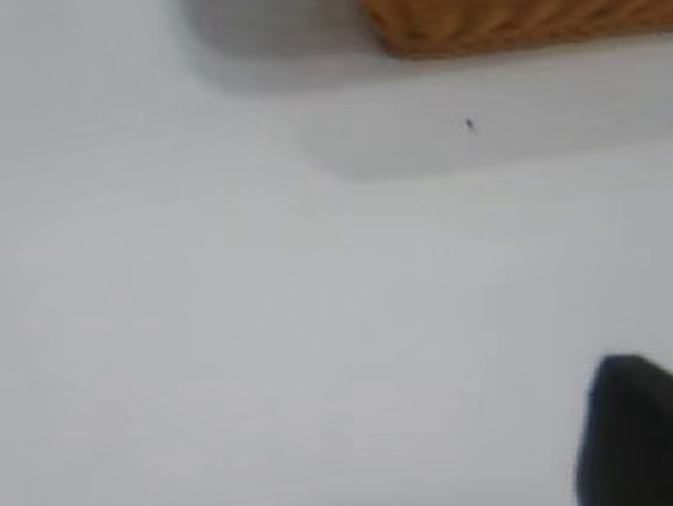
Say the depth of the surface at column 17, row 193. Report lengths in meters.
About 0.401 metres from the camera.
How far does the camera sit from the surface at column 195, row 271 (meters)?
Around 0.387 metres.
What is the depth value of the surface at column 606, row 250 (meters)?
It's about 0.404 metres away.
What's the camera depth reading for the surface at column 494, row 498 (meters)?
The camera is 0.348 metres from the surface at column 494, row 498.
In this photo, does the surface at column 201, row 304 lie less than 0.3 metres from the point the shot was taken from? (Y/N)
N
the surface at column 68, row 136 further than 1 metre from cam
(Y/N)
N
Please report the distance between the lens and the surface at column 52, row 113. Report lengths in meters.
That's 0.423 metres.
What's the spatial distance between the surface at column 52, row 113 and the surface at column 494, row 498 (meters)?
It's about 0.226 metres.
